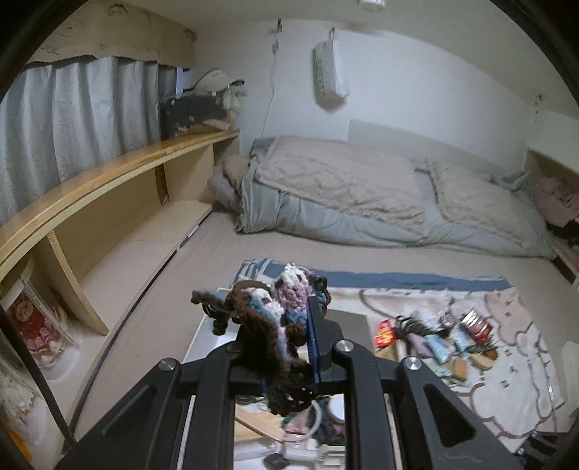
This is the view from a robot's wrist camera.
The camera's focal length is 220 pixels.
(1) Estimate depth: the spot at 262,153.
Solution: 0.89 m
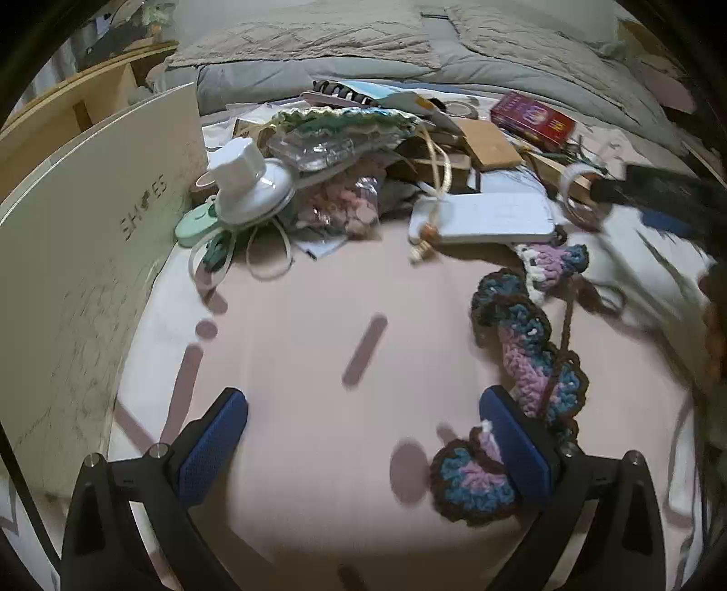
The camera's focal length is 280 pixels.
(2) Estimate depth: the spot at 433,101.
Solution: 0.20 m
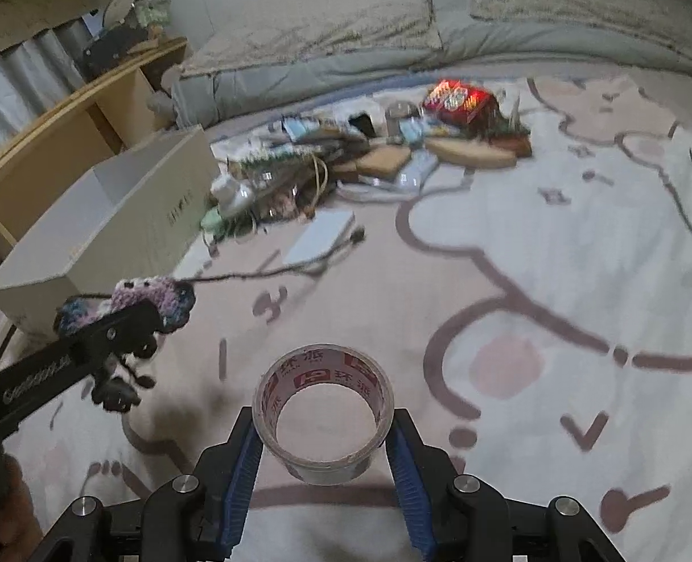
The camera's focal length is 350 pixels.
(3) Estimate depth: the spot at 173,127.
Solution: 1.00 m
